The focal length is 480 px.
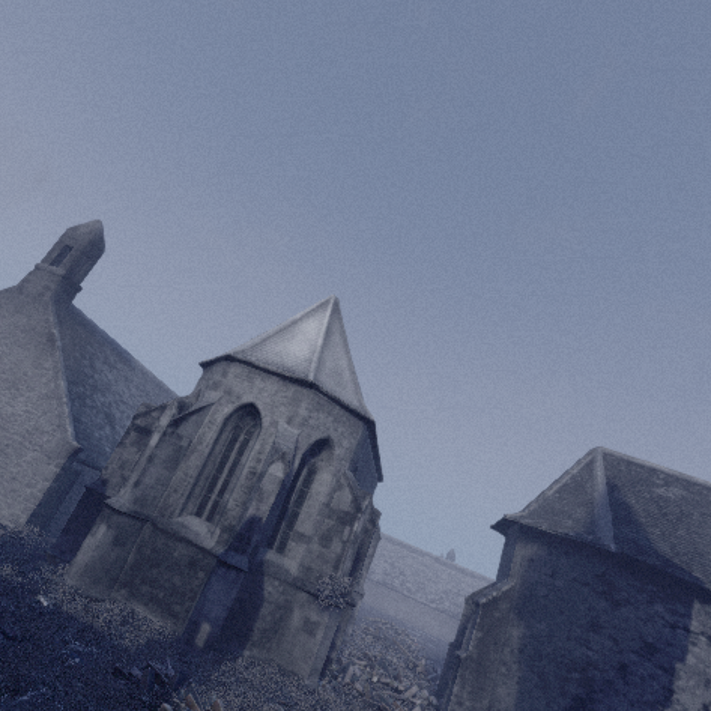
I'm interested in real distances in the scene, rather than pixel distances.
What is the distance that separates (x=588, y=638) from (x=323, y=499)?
31.5 ft

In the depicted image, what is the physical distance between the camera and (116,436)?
22.5 m

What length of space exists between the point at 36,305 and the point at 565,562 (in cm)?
2402

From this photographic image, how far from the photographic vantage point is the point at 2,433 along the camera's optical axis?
60.2ft

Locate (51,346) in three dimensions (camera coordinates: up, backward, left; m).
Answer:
(0.38, -19.93, 12.95)

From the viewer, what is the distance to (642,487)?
65.3ft

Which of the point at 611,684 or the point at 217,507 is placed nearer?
the point at 217,507

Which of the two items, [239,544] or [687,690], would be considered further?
[687,690]

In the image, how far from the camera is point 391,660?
933 inches

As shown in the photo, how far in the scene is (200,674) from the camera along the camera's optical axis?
10.5 meters

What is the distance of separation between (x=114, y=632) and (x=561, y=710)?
13648mm

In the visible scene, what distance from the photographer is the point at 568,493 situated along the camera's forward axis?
783 inches

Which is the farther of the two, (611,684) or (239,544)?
(611,684)

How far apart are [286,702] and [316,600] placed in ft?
8.73

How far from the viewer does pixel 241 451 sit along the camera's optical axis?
14.7 m

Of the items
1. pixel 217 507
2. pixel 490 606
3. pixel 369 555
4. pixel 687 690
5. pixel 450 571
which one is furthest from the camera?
pixel 450 571

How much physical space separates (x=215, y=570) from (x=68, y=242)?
60.5 feet

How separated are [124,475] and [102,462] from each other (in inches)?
214

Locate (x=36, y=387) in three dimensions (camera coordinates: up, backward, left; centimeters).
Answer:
(-128, -1910, 1297)

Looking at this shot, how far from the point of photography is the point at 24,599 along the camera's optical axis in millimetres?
9801

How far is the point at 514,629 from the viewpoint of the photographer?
17.9m

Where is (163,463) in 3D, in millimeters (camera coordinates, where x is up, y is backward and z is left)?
(-3062, -13665, 5501)

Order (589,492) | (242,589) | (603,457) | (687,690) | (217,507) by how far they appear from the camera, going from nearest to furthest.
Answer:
(242,589), (217,507), (687,690), (589,492), (603,457)
